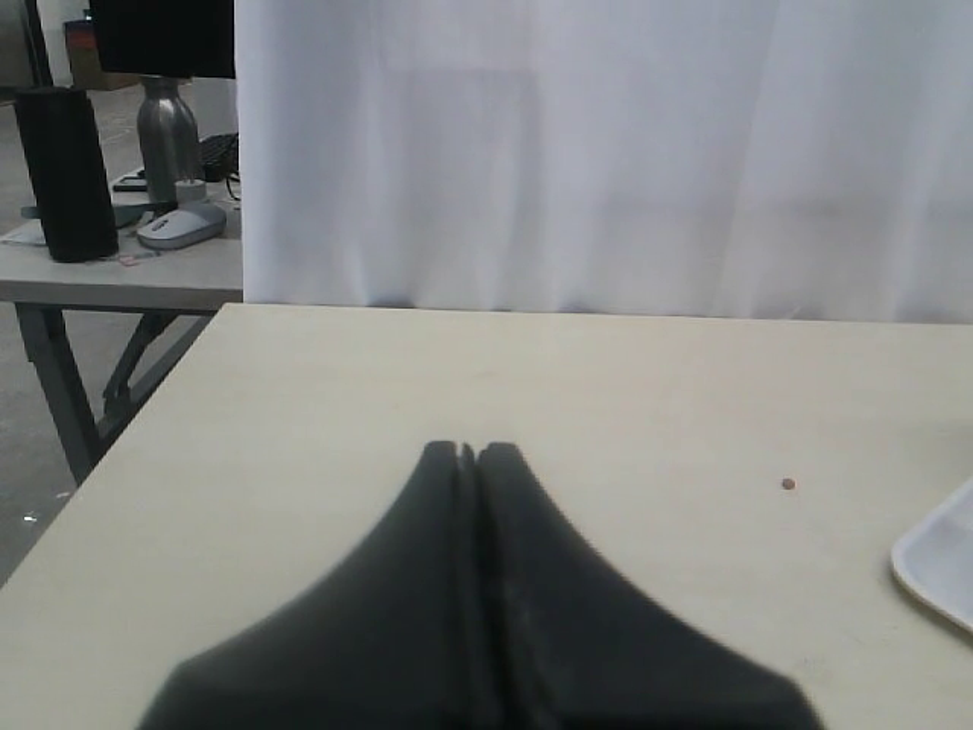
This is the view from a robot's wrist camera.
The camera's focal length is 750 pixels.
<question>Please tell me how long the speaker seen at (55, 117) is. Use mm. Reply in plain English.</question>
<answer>About 190 mm, I think.</answer>
